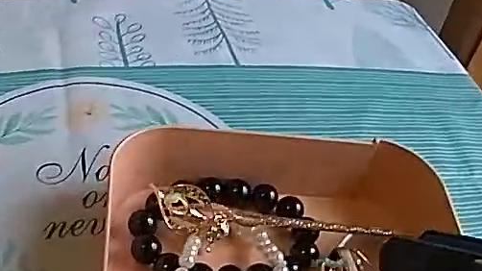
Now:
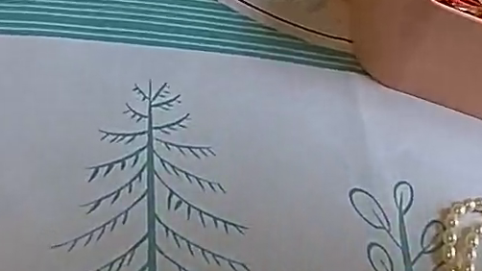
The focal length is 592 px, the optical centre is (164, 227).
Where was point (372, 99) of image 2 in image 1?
out of view
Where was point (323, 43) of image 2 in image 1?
out of view
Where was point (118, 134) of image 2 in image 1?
out of view
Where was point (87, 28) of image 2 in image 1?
out of view
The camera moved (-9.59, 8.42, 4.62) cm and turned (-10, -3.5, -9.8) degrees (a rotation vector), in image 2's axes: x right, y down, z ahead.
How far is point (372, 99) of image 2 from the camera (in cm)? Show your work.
In image 1: out of view, so can't triangulate
Estimated depth ≈ 21.4 cm
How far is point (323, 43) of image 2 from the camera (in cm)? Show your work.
In image 1: out of view, so can't triangulate
Estimated depth ≈ 22.5 cm
